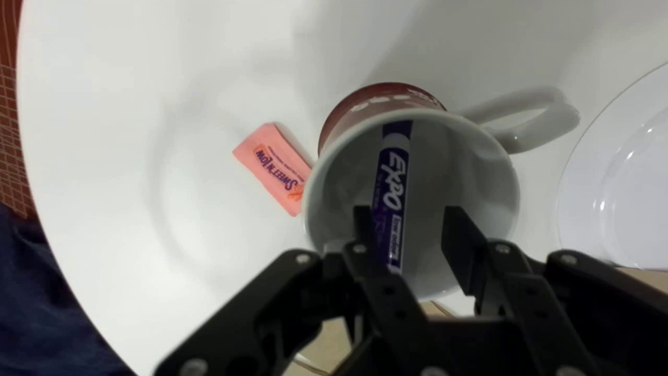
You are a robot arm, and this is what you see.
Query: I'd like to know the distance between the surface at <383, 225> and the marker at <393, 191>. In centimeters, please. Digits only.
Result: 1.9
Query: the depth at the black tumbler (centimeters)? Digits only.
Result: not in frame
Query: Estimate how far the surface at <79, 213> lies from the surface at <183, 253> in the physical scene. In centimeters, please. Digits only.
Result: 7.8
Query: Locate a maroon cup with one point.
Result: <438, 177>
